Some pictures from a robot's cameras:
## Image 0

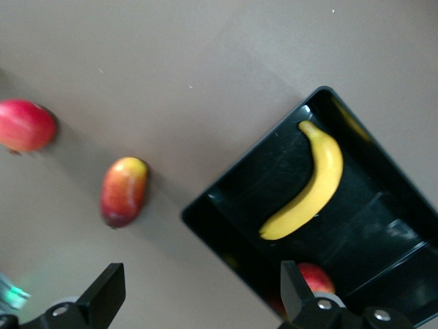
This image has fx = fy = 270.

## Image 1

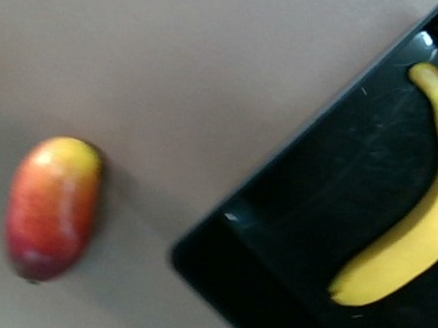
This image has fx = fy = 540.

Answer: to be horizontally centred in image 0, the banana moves left.
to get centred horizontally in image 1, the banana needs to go left.
